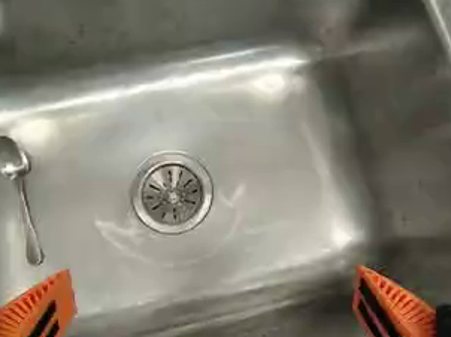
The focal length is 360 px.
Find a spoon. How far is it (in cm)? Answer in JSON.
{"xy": [12, 158], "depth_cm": 48.0}
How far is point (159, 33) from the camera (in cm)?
45.5
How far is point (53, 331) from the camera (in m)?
0.163
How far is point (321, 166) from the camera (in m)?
0.508
